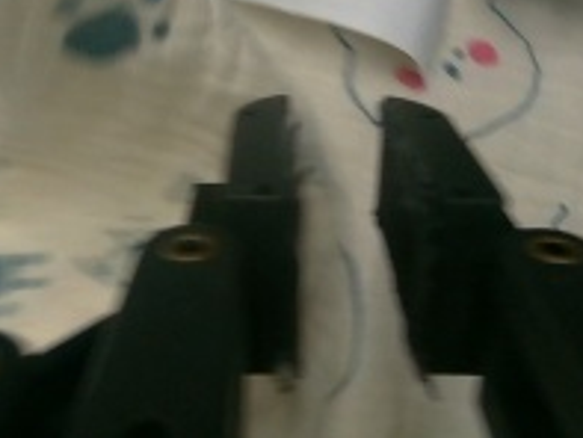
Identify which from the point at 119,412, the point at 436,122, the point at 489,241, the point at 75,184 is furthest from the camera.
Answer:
the point at 75,184

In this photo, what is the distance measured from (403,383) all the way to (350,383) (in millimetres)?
10

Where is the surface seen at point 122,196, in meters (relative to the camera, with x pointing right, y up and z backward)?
(-0.033, 0.005, -0.126)

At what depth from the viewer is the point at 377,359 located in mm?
130

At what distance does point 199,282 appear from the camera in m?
0.07

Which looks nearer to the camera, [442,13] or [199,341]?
[199,341]

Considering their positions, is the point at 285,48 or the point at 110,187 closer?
the point at 110,187

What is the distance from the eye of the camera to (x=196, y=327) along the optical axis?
6.5 cm

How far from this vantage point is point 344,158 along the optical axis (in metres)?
0.14

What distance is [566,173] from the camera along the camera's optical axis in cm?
15.6

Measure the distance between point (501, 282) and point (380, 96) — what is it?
0.09 meters

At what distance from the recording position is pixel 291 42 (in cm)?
15.6

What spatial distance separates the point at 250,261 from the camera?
0.274 feet

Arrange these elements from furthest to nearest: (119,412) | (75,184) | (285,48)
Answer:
(285,48), (75,184), (119,412)

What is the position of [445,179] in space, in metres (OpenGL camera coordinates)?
(0.020, 0.005, -0.085)

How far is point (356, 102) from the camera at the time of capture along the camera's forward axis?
151mm

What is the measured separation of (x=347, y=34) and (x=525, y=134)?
0.05 metres

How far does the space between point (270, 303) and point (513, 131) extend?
0.320 feet

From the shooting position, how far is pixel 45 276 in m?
0.12

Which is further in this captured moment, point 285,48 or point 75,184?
point 285,48

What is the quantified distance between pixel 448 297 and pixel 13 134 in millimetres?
83

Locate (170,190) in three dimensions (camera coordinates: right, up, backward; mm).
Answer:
(-24, 6, -127)
